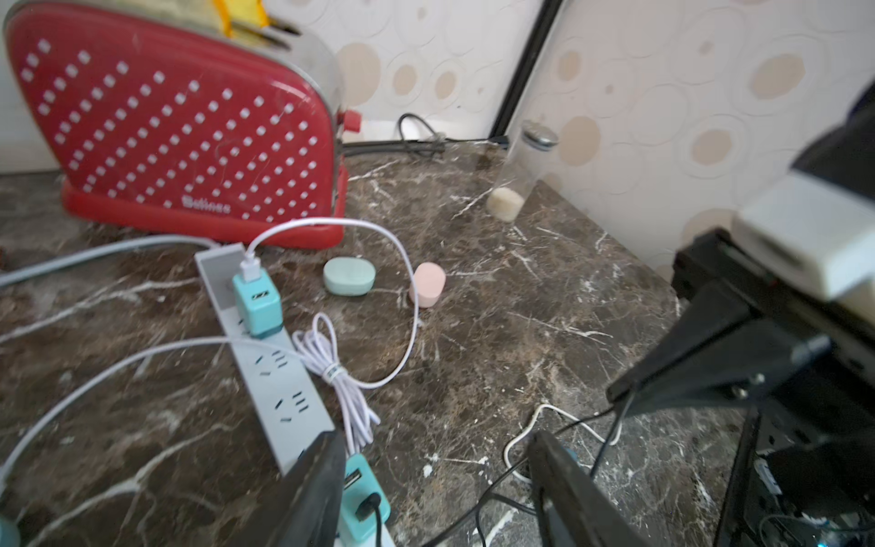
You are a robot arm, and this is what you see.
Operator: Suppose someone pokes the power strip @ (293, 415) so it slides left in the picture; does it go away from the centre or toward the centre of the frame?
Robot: Away from the centre
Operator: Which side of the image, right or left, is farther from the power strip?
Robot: Right
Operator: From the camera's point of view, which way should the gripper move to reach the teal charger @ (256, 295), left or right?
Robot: Left
